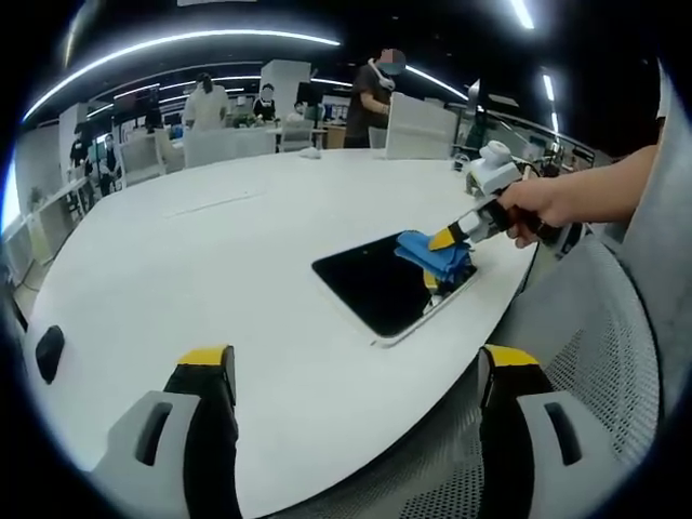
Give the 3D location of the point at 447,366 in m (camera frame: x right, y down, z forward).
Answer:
(0.101, 0.116, 0.219)

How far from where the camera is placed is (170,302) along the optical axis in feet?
0.84

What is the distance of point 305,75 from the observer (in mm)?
4181

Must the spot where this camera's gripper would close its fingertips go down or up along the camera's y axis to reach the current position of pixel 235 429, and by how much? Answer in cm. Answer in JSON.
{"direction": "down", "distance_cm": 2.4}

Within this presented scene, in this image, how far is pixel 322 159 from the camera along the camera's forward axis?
3.863 ft

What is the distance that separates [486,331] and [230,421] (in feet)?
0.98

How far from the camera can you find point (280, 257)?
0.37 metres

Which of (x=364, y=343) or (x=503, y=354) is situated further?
(x=364, y=343)

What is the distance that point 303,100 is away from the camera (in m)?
4.08

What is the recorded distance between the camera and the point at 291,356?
22.2 centimetres

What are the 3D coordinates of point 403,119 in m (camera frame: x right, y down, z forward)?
(0.295, -0.857, 1.181)

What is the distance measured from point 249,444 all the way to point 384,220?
488 mm

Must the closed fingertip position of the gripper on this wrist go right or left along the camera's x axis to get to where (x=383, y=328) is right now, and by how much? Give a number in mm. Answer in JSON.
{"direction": "right", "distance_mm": 35}

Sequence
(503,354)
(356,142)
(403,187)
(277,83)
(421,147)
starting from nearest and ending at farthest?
(503,354) < (403,187) < (421,147) < (356,142) < (277,83)

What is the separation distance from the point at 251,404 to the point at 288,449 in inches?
2.21

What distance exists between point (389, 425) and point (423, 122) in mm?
1639

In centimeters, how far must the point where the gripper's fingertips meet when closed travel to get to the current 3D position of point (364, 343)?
12.7

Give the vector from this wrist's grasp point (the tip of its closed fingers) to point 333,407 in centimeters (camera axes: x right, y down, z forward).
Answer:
(-1.7, 8.4, 5.5)

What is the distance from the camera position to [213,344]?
21.7 centimetres

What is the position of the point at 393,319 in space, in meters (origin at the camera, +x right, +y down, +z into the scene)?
(0.046, 0.071, 0.270)

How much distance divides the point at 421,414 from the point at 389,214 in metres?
0.46

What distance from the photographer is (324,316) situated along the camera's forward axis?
27.3cm

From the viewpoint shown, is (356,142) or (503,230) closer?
(503,230)

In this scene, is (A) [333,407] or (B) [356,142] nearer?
(A) [333,407]

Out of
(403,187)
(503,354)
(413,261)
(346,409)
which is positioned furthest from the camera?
(403,187)

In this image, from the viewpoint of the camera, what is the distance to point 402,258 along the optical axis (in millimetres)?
381

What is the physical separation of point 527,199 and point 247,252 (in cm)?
46.0
